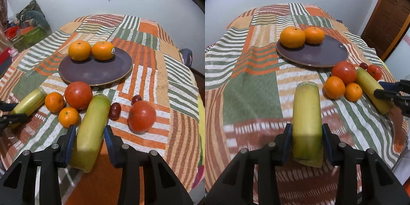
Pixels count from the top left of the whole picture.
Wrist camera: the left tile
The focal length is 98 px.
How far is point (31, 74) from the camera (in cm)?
25.0
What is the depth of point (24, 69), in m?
0.310
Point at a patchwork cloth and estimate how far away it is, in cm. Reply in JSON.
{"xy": [155, 79], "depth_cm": 19.0}
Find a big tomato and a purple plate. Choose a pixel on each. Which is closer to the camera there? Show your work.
Big tomato: pixel (78, 95), depth ≈ 14.8 cm
Purple plate: pixel (96, 71), depth ≈ 22.7 cm
Depths: 14.8 < 22.7
Answer: big tomato
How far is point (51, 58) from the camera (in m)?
0.291
